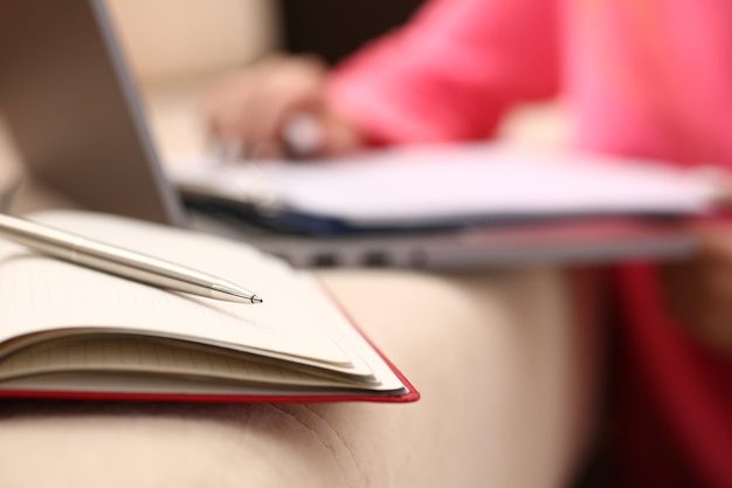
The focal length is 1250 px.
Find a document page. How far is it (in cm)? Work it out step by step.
Location: (457, 186)
Opposite edges: (172, 172), (715, 191)
Size in pixels = √((715 − 172)² + (191 − 172)²) = 543 px
Real size ≈ 28.0 cm
Depth = focal length × real size / size in pixels = 1250 × 28.0 / 543 = 64.5 cm
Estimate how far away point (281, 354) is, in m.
0.42
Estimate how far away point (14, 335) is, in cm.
41.6
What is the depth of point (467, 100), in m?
0.92
